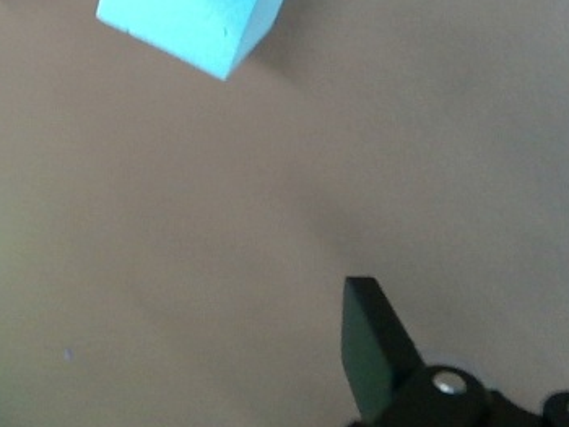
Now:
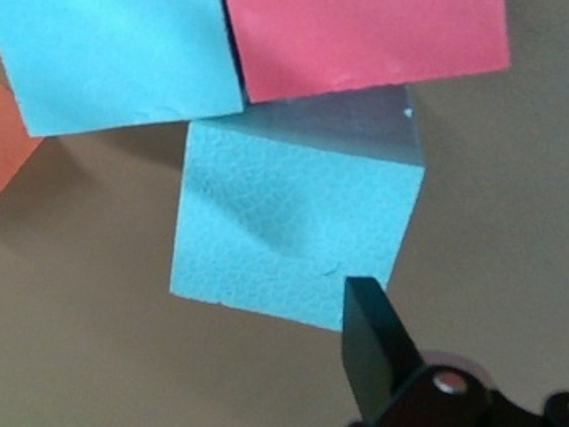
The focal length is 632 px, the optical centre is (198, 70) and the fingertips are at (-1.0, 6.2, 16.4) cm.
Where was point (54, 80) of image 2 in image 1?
out of view
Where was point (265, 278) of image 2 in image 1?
[162, 15]
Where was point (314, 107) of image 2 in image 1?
out of view
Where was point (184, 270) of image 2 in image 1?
out of view
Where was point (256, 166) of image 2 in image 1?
out of view
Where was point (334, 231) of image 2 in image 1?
out of view
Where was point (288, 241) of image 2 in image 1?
out of view
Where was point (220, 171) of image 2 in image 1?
out of view
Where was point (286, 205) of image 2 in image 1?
out of view
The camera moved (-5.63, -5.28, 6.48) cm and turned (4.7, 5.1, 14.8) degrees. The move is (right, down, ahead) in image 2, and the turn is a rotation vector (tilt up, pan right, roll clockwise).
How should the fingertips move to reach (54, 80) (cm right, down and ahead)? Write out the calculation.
Same point in image 1: out of view, so can't triangulate
Depth ≈ 16.5 cm
Right of the camera = (x - centre x) * depth / focal length = (54 - 198) * 16.5 / 632 = -3.8 cm
Down from the camera = (y - centre y) * depth / focal length = (80 - 70) * 16.5 / 632 = 0.3 cm
From the fingertips = (right, down, depth) - fingertips = (-3.8, 0.3, 16.5) - (-1.0, 6.2, 16.4) = (-2.8, -5.9, 0.1) cm
Would closing now pinch that exact spot? no
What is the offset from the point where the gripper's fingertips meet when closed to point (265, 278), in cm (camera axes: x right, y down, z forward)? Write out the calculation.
Same point in image 1: (162, 15)
Lens distortion: small
Corrected for the turn = (162, 15) rotated by (-4.7, -5.1, -14.8) degrees = (100, 85)
Shift in y = 85 - 278 = -193 px
Pixels from centre = 85 - 70 = 15 px
Depth = (focal length * move down - pixels from centre * move ahead) / shift = (632 * (-5.28) - 15 * 6.48) / (-193) = (-3336.96 - 97.2) / (-193) = -3434.16 / (-193) = 17.8 cm
Right of the camera = (x - centre x) * depth / focal length = (265 - 198) * 17.8 / 632 = 1.9 cm
Down from the camera = (y - centre y) * depth / focal length = (278 - 70) * 17.8 / 632 = 5.9 cm
From the fingertips = (right, down, depth) - fingertips = (1.9, 5.9, 17.8) - (-1.0, 6.2, 16.4) = (2.9, -0.3, 1.4) cm
Would closing now pinch that exact spot? maybe
